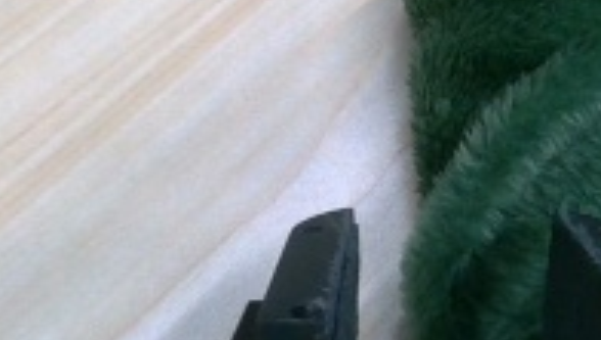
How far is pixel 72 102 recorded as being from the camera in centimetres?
14.8

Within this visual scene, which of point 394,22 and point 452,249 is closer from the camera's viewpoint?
point 452,249

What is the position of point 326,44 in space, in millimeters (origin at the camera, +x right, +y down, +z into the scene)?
(6, -28, 153)

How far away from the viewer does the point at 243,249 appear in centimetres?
12.9

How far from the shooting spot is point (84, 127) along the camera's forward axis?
5.68 inches

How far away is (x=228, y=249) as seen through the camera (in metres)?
0.129

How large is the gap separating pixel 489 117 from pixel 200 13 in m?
0.081

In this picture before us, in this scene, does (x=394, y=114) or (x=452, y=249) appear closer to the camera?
(x=452, y=249)

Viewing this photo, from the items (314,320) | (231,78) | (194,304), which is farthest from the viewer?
(231,78)

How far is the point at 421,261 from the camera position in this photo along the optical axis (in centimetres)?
10.5

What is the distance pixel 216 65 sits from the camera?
0.495ft

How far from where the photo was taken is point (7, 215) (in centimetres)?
13.5

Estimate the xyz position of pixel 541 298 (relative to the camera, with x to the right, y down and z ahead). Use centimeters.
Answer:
(3.7, 2.0, 9.6)

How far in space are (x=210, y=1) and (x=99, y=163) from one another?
0.047 m

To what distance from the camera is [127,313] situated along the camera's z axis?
12.4 cm

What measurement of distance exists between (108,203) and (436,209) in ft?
0.216

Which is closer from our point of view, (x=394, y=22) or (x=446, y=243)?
(x=446, y=243)

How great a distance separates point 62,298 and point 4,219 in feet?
0.069

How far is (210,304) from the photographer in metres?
0.123

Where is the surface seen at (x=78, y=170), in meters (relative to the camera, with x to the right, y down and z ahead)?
(-0.043, 0.000, 0.139)

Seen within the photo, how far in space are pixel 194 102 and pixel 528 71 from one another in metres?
0.071

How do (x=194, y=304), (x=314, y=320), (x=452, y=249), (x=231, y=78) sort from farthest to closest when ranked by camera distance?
1. (x=231, y=78)
2. (x=194, y=304)
3. (x=452, y=249)
4. (x=314, y=320)

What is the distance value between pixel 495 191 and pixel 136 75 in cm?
8.5
